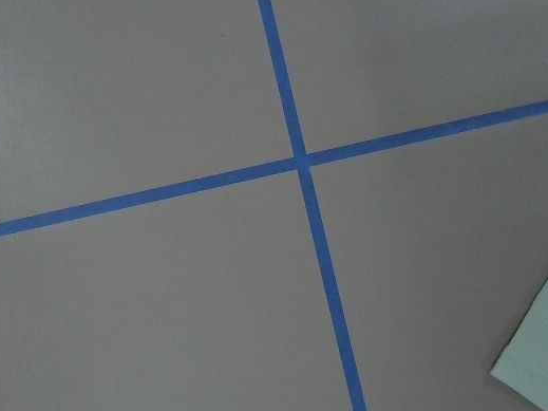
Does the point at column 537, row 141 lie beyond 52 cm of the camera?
No
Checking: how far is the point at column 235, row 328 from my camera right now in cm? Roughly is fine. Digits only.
37
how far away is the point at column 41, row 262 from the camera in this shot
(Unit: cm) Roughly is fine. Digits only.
38
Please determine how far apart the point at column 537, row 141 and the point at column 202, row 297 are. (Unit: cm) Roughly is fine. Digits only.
29
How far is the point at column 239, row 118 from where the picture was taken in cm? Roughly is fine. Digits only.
39
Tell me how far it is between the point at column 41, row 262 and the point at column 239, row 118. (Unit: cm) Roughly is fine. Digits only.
19
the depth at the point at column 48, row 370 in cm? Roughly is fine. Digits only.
37
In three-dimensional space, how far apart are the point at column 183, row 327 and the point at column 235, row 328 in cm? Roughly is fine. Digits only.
4
